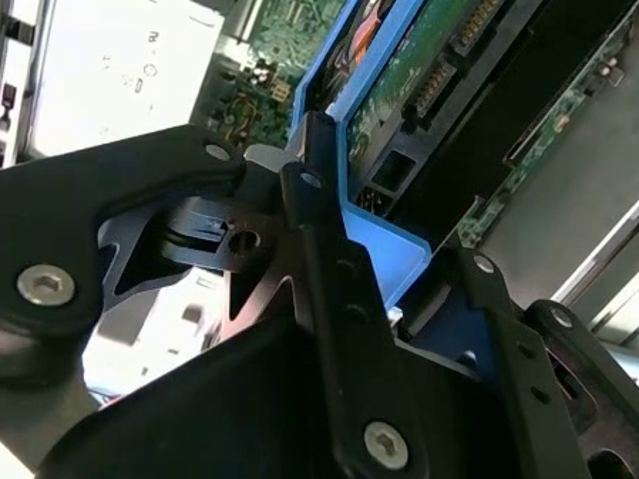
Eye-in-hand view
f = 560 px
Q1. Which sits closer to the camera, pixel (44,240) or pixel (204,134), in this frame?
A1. Between pixel (44,240) and pixel (204,134), the one that comes first in depth is pixel (44,240).

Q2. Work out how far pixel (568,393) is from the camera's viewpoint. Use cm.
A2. Measured from the camera, pixel (568,393) is 10.8 cm away.

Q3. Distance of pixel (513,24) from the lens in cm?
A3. From where the picture was taken, pixel (513,24) is about 11.2 cm away.

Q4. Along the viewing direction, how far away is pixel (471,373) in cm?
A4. Measured from the camera, pixel (471,373) is 9.7 cm away.

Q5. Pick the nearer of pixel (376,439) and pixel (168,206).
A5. Looking at pixel (376,439) and pixel (168,206), what sits nearer the lens is pixel (376,439).

